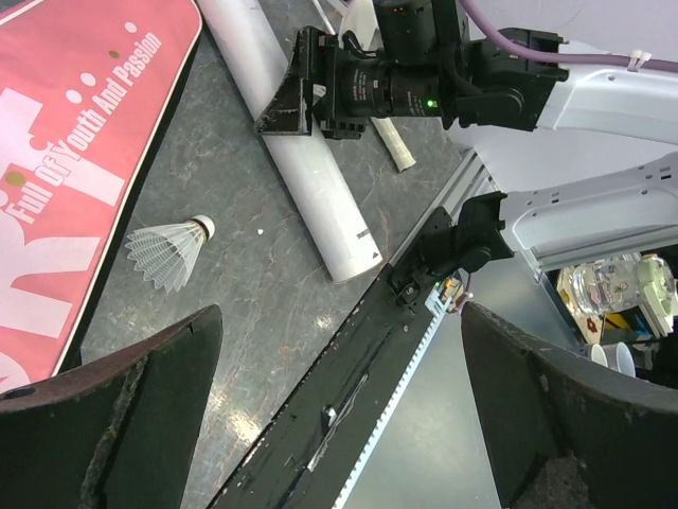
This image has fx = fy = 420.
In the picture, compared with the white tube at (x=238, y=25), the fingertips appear lower.
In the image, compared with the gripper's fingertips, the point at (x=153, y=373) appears lower.
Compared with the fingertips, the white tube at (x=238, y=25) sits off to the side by 11.3 centimeters to the left.
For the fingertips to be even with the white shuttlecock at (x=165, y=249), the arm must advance 15.3 centimeters.
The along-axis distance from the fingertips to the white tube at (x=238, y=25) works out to 39.6 centimeters.
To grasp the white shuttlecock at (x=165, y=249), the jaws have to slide left.
